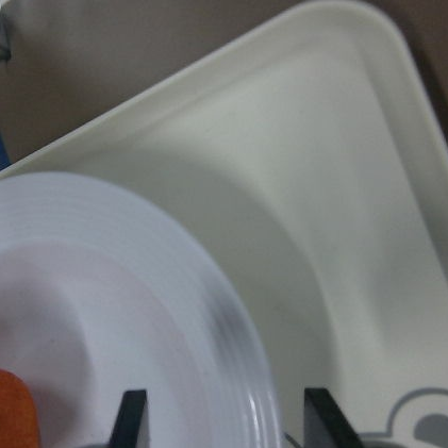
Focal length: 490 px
| lateral correction for the plate at [52, 278] | Left by 8.0 cm. |
| TCP to the plate at [52, 278] along tool axis | 9.2 cm. |
